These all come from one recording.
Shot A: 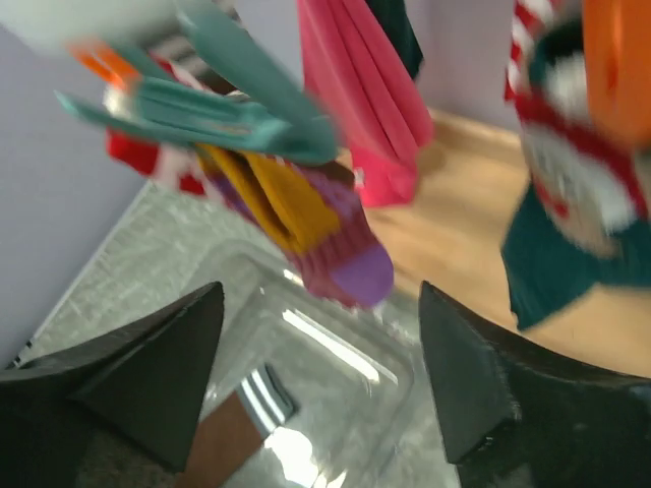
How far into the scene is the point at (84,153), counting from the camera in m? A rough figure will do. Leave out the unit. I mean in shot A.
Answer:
0.65
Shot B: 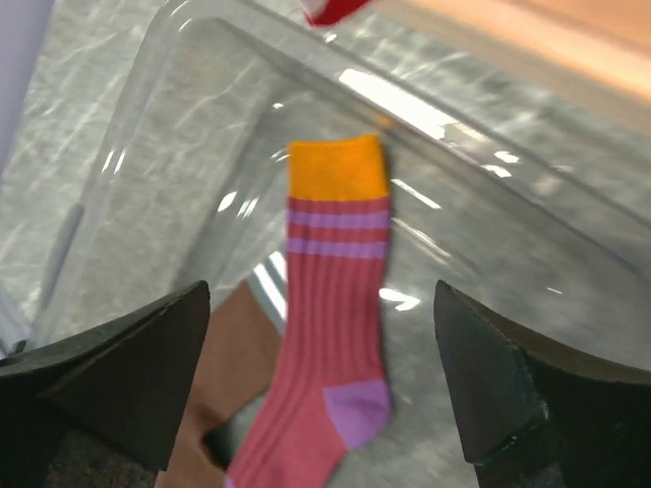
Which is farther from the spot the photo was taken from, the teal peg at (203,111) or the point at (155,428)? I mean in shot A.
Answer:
teal peg at (203,111)
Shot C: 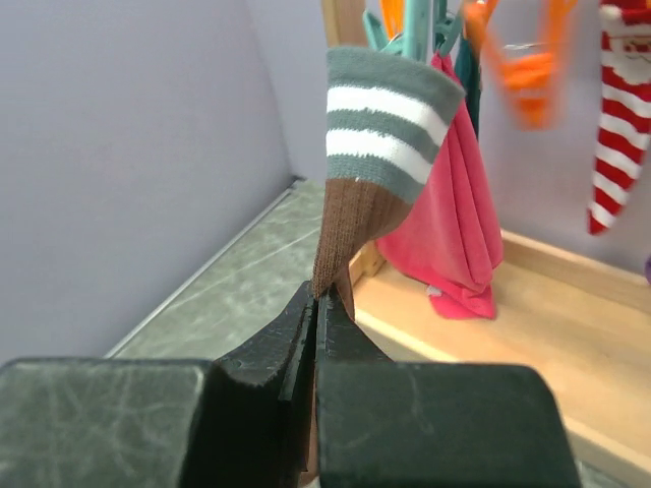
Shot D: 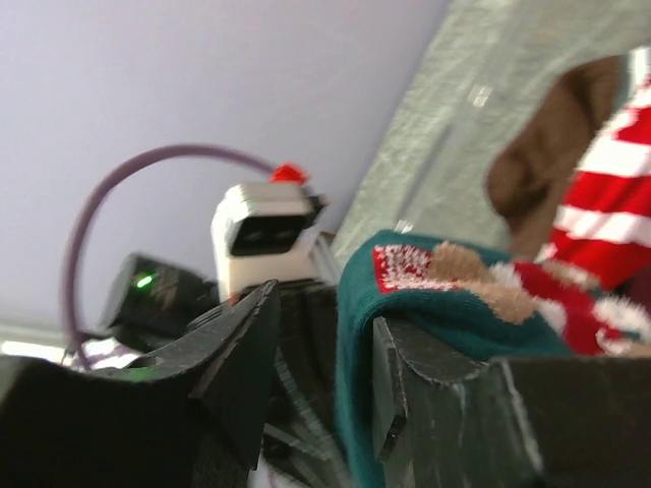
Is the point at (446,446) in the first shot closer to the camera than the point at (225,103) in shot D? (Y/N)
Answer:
Y
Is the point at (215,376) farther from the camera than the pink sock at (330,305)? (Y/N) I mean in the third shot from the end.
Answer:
Y
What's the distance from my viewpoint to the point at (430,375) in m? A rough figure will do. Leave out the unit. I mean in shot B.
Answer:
0.26
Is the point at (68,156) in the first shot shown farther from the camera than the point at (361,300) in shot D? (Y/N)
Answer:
Y
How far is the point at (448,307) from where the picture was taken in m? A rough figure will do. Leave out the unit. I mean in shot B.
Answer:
0.13
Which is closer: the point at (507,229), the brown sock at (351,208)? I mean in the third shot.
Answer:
brown sock at (351,208)
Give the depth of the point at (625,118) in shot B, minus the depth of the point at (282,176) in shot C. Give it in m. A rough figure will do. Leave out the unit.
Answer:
-0.65
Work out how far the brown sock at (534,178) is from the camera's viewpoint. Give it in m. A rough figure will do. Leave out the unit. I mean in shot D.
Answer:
0.30
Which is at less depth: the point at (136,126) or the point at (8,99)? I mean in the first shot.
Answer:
point at (136,126)
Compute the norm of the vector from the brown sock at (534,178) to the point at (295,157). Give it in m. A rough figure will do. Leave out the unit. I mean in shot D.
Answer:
0.41
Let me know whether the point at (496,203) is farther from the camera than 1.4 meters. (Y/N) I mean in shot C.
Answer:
N
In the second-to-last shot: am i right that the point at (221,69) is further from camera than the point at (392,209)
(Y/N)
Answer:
Y
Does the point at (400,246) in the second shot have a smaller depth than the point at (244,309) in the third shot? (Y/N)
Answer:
Y
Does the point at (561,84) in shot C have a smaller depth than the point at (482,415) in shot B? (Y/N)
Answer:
N
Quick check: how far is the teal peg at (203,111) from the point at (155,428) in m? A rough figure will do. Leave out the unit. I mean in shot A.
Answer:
0.09
